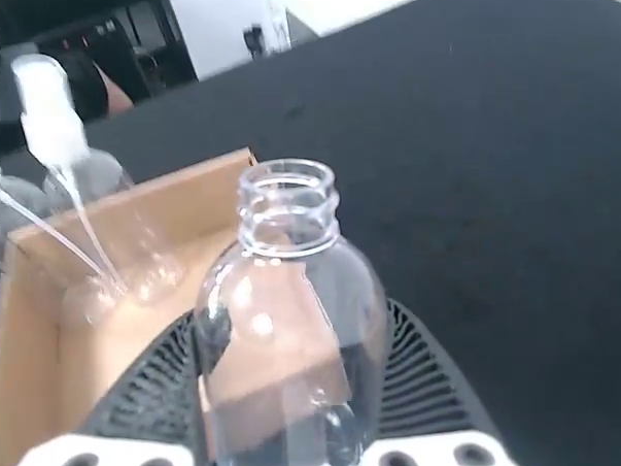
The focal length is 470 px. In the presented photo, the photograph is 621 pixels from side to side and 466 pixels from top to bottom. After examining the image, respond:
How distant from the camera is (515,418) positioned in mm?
208

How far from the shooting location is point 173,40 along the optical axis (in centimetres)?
191.3

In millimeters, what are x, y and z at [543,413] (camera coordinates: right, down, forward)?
(102, 79, 207)

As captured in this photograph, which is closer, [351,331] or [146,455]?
[146,455]

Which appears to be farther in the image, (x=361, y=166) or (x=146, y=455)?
(x=361, y=166)

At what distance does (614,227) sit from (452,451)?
0.228 meters

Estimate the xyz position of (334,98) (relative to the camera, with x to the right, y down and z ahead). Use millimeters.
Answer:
(19, -105, 364)

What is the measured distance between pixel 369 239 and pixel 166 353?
0.188 meters

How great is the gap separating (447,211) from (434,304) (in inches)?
2.45

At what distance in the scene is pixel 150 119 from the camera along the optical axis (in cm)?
39.8

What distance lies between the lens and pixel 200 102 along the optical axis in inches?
15.70

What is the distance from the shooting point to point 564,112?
0.309m

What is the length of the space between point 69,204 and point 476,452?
0.225 m

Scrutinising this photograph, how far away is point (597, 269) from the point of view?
0.790 ft

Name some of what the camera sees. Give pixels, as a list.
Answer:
- upright open bottle (289, 215)

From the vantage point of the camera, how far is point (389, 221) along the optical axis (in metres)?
0.283

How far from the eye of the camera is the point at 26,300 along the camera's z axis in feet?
0.827
